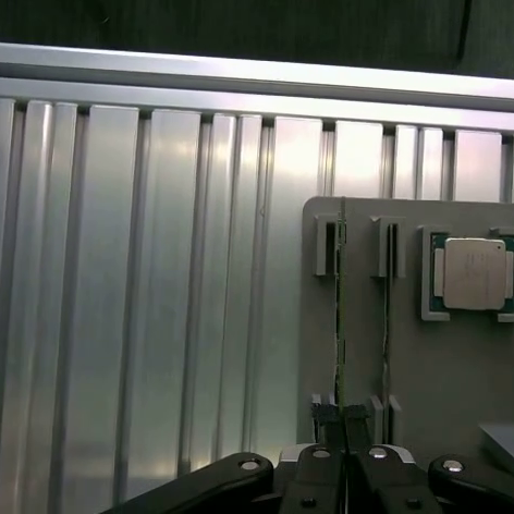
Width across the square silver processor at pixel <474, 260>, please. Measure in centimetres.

It measures about 3.8 cm.

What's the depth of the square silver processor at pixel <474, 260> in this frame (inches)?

10.1 in.

